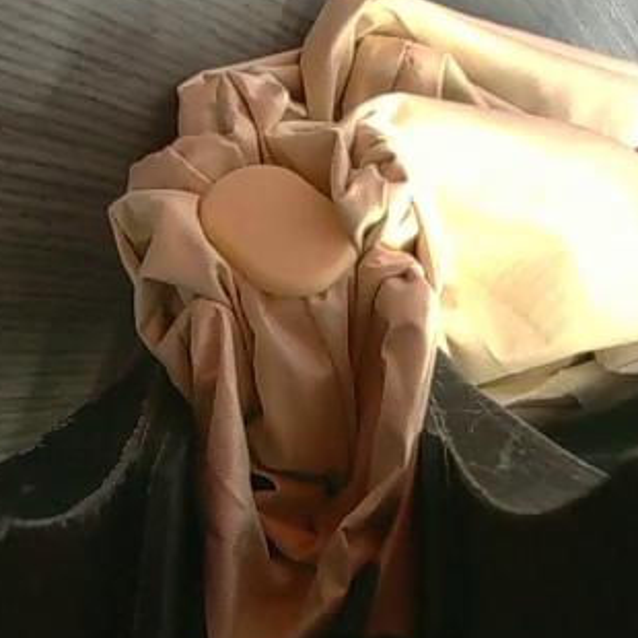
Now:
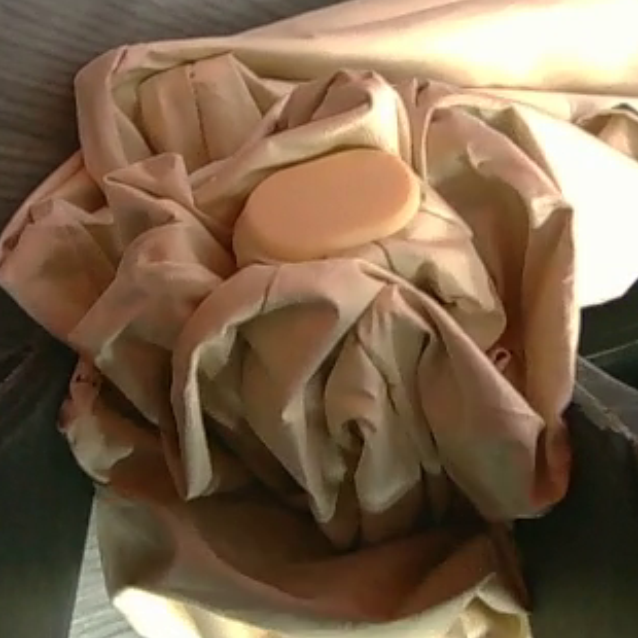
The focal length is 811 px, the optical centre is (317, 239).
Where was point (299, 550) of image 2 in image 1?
moved
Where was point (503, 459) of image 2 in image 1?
on the gripper
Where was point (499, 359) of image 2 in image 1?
moved
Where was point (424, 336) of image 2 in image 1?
moved
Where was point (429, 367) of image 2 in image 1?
moved
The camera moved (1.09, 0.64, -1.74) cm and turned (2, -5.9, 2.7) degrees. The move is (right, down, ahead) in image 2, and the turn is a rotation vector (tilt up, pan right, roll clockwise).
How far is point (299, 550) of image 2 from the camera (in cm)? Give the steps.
Match in image 1: it moved, so can't triangulate
Depth by eye: about 11.3 cm
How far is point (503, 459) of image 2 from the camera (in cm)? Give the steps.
Match in image 1: it moves with the camera, so can't triangulate
Depth by eye: about 8.8 cm
